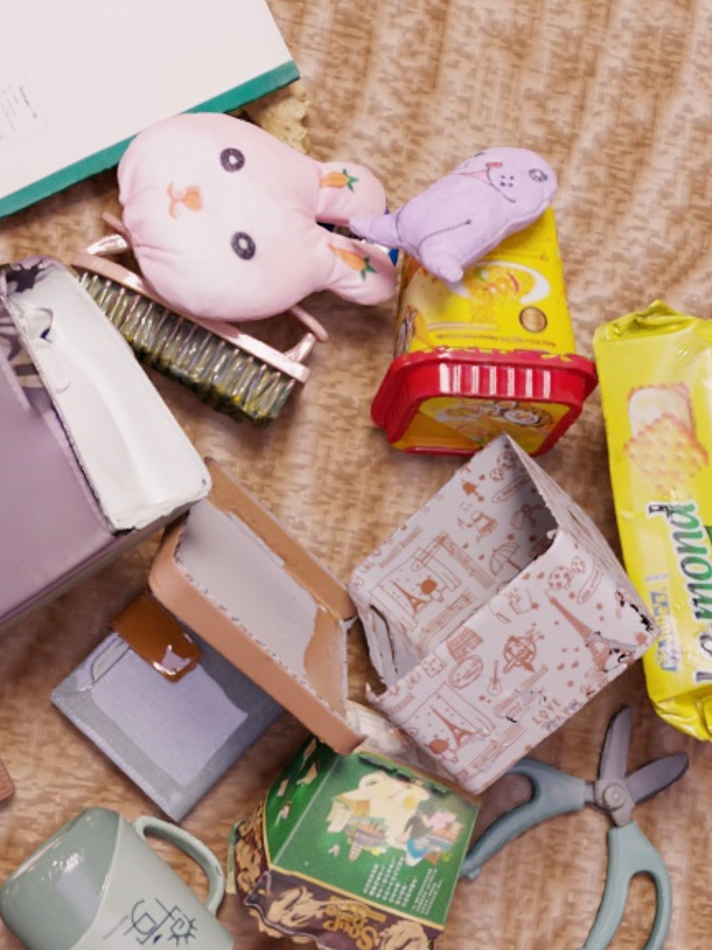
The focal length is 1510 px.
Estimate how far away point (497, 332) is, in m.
0.801
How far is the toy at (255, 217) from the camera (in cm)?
82.4
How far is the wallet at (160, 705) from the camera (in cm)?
84.4
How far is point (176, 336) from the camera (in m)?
0.815
